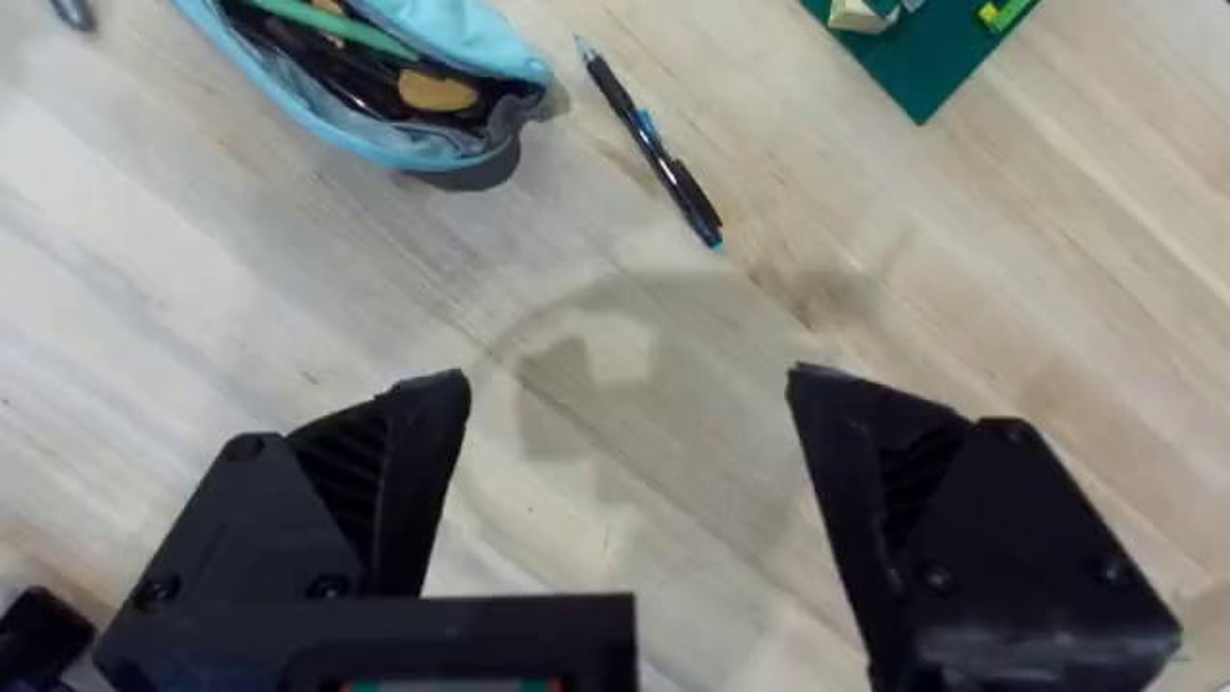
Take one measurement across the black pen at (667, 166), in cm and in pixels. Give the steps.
True size ≈ 14.6 cm
Opposite edges: (578, 36), (722, 245)
Size in pixels = sqrt((722 - 578)^2 + (245 - 36)^2) = 254 px
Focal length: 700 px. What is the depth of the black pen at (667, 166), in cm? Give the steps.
Depth = focal length * true size / size in pixels = 700 * 14.6 / 254 = 40.2 cm
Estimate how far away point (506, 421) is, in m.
0.423
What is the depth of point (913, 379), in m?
0.435
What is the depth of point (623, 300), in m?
0.421
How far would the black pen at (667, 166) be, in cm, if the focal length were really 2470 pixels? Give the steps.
Depth = focal length * true size / size in pixels = 2470 * 14.6 / 254 = 142.0 cm
